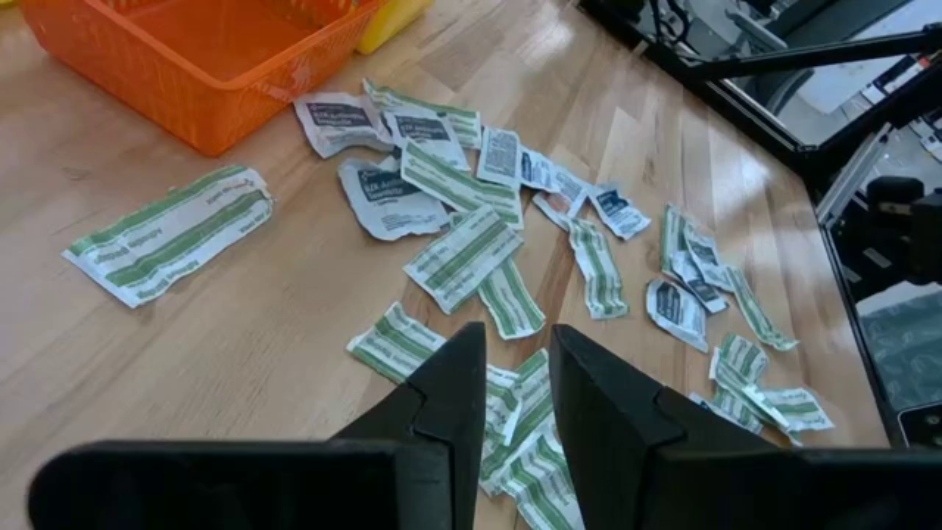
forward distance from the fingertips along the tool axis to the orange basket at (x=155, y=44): 9.8 centimetres
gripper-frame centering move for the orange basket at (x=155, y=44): 13.0 centimetres left; 7.4 centimetres up
